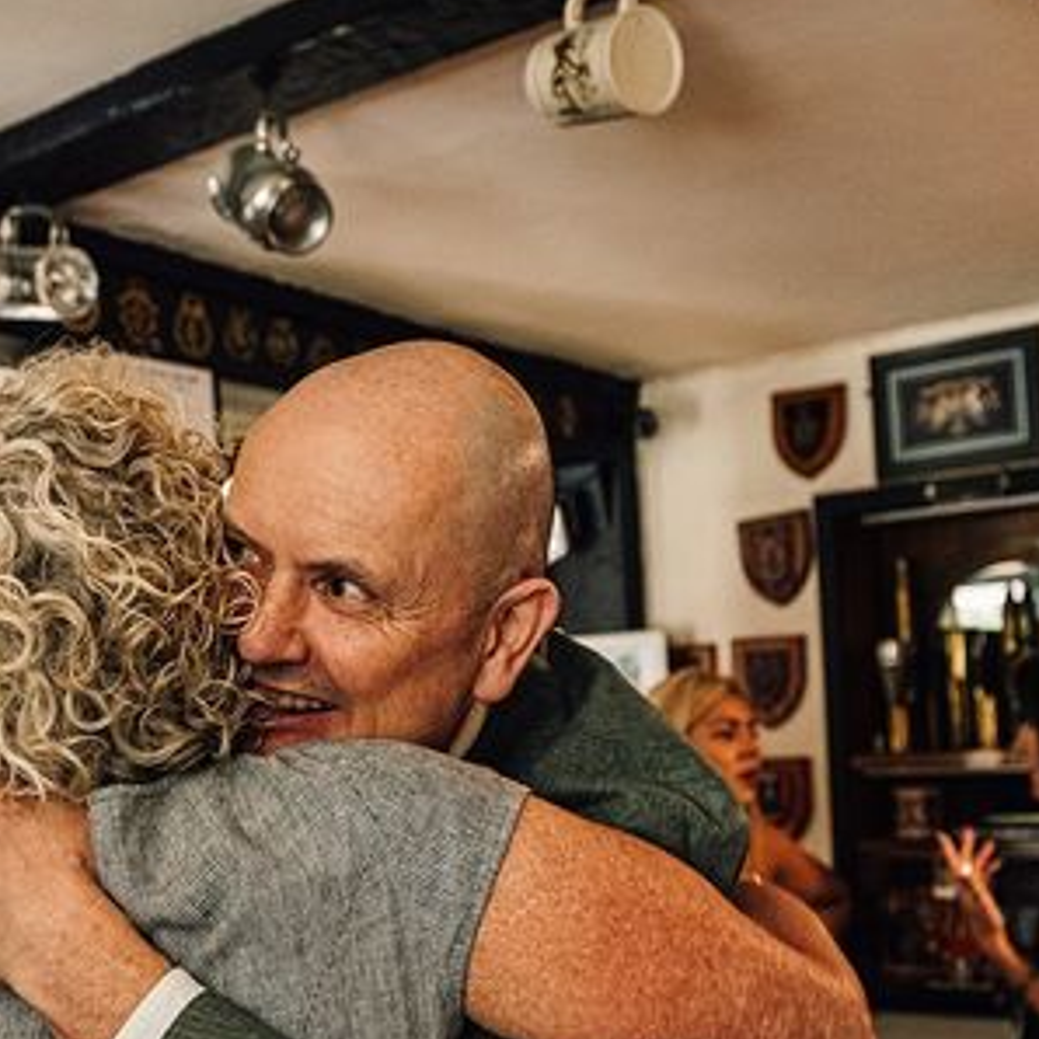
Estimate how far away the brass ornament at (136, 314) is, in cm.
432.6
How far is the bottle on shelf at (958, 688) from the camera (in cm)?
540.2
